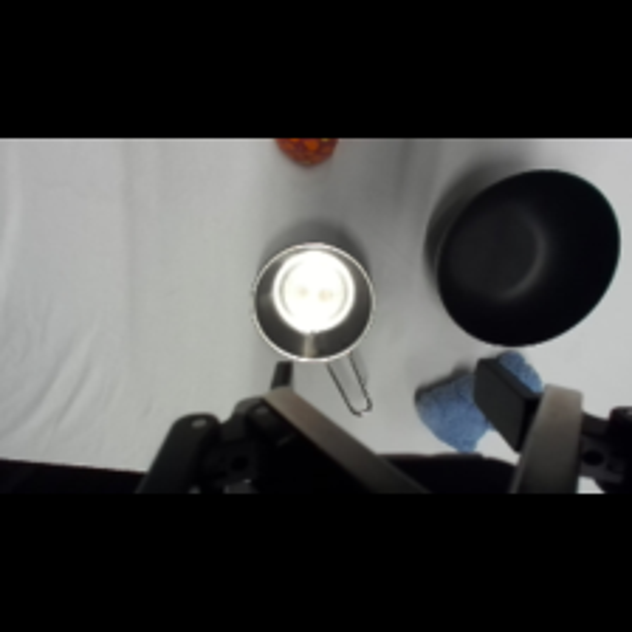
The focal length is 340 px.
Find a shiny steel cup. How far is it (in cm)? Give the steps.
Pixel: (311, 300)
Edge pixels: (258, 328), (368, 328)
Size in the image = 368 − 258 = 110 px
Actual size ≈ 12.3 cm
Depth = focal length × actual size ÷ size in the image = 340 × 12.3 ÷ 110 = 38.0 cm
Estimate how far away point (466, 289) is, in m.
0.397
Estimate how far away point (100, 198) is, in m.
0.378
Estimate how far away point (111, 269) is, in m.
0.401
